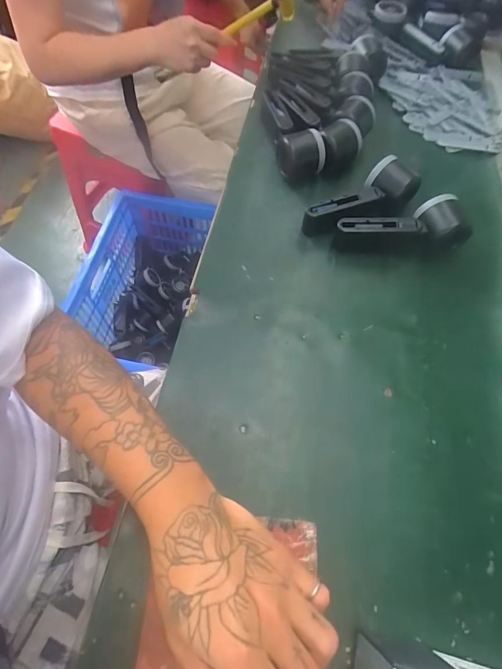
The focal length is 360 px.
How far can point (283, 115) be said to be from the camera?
52.6 centimetres

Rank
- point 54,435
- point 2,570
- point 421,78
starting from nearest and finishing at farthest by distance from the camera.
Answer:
1. point 2,570
2. point 54,435
3. point 421,78

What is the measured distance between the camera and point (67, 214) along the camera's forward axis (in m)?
1.40

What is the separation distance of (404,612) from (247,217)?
46.7cm

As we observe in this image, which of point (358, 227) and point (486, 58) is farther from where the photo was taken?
point (486, 58)

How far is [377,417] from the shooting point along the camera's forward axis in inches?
14.84

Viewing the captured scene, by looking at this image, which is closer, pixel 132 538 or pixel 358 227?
pixel 132 538

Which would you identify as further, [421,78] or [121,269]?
[121,269]

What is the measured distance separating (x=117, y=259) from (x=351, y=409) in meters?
0.81

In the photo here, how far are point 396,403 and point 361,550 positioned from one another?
148 millimetres

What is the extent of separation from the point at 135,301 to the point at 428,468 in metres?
0.85

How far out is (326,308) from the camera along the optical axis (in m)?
0.42

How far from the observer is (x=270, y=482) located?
34.6 cm

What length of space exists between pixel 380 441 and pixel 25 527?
0.41 m

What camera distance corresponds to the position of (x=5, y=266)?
296 mm

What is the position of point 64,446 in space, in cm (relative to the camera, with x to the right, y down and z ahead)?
(-24.5, 14.8, 46.7)

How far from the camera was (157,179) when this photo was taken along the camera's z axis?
0.90 metres

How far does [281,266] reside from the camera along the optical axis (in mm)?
452

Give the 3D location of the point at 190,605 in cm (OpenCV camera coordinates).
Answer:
(-3.8, 17.0, 22.2)

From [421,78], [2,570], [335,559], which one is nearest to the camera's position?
[335,559]

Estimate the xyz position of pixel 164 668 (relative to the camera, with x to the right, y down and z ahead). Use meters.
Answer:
(-0.062, 0.236, 0.252)

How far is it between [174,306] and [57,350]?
28.61 inches

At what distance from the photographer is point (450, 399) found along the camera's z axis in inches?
15.26
